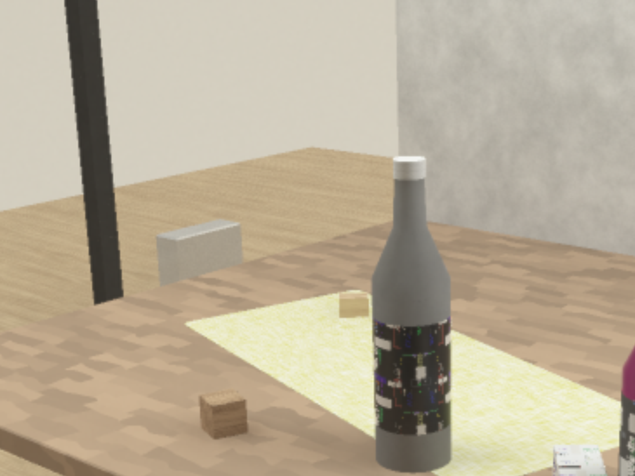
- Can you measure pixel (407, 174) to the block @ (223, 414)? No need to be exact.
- I'd say 34 centimetres.
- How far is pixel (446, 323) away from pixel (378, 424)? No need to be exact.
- Looks like 12 centimetres.
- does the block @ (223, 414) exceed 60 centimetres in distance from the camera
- yes
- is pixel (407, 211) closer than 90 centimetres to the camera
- no
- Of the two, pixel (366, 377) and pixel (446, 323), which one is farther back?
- Pixel (366, 377) is more distant.
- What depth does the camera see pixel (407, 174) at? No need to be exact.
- About 118 centimetres from the camera.
